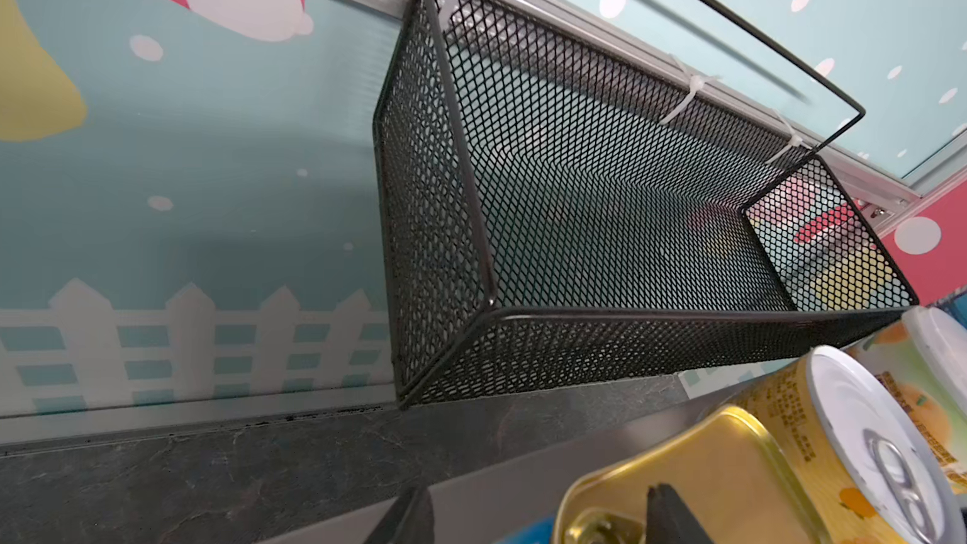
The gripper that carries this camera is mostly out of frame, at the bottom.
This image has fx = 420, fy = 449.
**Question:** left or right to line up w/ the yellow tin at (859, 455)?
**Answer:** right

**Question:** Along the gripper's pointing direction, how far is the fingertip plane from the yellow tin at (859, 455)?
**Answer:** 1.7 in

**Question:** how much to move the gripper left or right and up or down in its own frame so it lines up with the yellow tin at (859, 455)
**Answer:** right by 4.6 in / down by 1.4 in

